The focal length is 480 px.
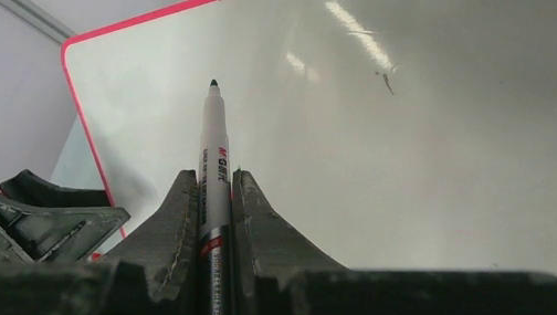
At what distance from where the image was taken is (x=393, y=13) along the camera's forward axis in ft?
0.775

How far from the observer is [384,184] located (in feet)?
0.916

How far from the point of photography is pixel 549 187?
232 millimetres

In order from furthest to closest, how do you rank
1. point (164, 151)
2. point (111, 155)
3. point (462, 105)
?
point (111, 155) > point (164, 151) > point (462, 105)

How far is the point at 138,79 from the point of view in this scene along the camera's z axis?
0.371 m

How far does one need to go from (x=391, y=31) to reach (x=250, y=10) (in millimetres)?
88

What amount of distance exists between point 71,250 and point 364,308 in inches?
15.65

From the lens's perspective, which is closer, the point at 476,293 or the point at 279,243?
the point at 476,293

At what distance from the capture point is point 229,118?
0.329 meters

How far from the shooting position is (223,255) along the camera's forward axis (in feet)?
0.295

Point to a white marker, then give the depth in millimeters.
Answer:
(212, 135), 144 millimeters

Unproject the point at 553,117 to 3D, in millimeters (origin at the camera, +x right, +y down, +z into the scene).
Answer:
(117, -18, 219)

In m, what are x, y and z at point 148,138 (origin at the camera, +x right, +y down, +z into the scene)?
(-0.111, -0.016, 0.394)

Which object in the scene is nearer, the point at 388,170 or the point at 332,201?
the point at 388,170

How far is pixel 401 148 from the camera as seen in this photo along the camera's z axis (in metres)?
0.264

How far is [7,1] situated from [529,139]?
844mm

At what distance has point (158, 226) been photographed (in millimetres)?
96

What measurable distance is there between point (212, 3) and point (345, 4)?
3.66 inches
